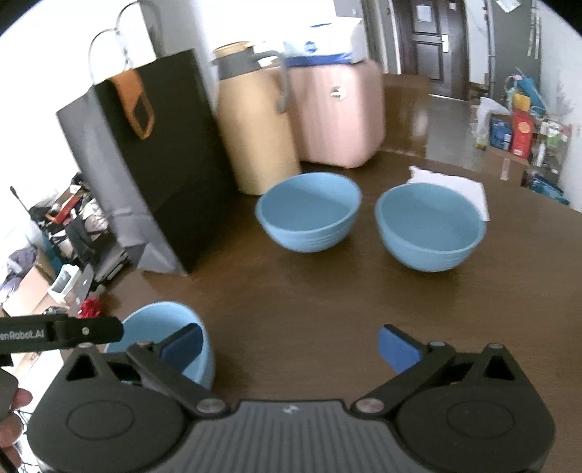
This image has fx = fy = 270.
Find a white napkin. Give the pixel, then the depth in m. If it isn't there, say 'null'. column 467, row 189, 0.447 m
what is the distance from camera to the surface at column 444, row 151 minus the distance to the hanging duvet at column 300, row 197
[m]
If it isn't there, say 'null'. null
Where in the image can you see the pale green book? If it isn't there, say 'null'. null
